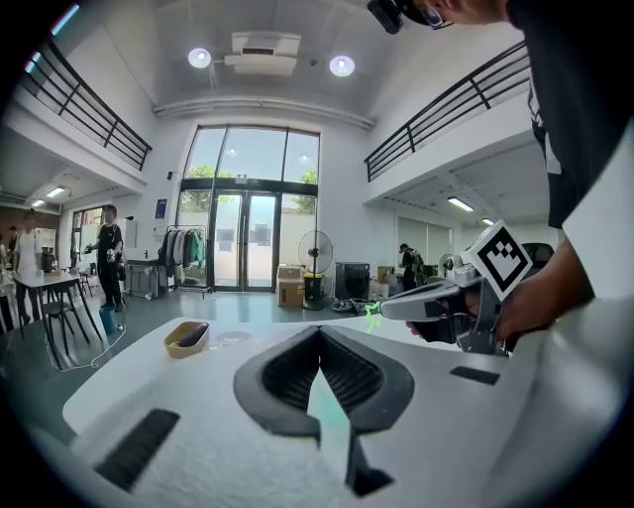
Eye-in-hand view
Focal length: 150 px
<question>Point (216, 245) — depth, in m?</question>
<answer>Point (216, 245) sits about 3.304 m away.</answer>
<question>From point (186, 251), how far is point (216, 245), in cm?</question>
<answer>I'd say 80.9 cm.</answer>
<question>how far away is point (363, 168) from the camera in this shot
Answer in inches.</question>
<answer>The camera is 157.2 in from point (363, 168).</answer>
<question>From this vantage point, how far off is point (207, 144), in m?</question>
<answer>It's 3.104 m away.</answer>
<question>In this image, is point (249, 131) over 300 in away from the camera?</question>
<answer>No</answer>
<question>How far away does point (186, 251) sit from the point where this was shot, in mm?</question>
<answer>The camera is 2541 mm from point (186, 251).</answer>
